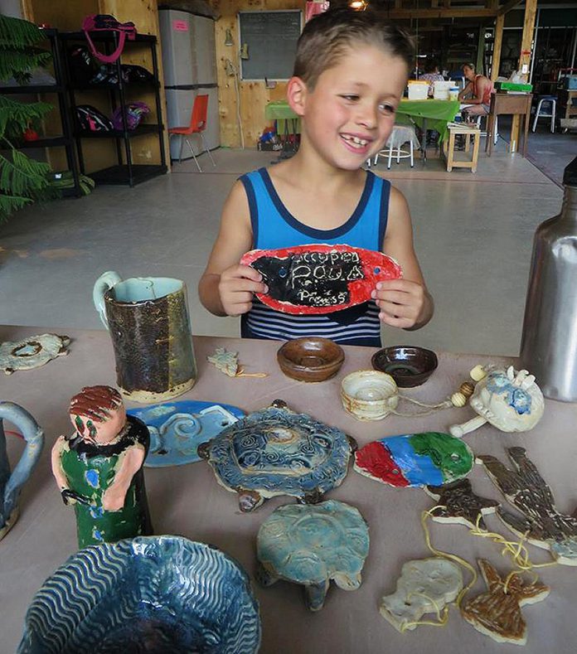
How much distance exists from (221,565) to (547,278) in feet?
2.00

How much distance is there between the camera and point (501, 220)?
446 centimetres

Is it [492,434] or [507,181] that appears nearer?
[492,434]

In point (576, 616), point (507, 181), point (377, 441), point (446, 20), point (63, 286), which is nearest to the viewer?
point (576, 616)

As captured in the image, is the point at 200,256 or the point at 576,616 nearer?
the point at 576,616

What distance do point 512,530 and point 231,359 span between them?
52 centimetres

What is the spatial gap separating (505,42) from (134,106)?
13.4 meters

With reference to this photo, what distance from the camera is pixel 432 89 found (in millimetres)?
7082

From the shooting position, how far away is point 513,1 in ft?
29.0

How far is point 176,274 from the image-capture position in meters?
3.33

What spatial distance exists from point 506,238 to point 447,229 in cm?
42

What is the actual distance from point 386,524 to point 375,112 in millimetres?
734

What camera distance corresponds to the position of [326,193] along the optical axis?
1.32 meters

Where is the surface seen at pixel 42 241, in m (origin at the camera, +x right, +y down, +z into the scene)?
(-1.71, -0.60, 4.09)

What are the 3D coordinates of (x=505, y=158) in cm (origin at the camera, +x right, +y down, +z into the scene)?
(272, -211, 736)

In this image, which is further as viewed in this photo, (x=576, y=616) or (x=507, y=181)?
(x=507, y=181)

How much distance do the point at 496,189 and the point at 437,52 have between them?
417 inches

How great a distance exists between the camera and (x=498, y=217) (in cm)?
455

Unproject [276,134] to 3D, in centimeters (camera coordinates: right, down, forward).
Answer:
(-16, -259, 790)

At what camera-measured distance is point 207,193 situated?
17.8 ft

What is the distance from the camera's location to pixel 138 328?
2.74 ft

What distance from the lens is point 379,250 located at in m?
1.33

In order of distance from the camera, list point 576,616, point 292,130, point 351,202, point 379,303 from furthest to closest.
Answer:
point 292,130
point 351,202
point 379,303
point 576,616
